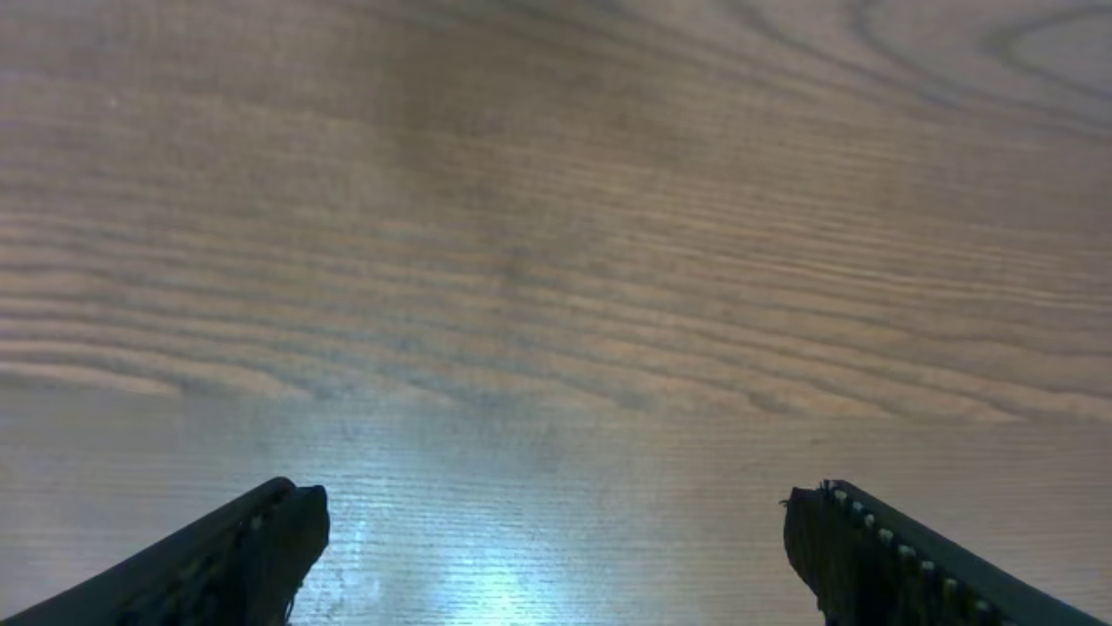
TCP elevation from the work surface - 21.0 centimeters
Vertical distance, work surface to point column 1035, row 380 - 0.0 centimeters
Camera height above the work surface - 30.2 centimeters
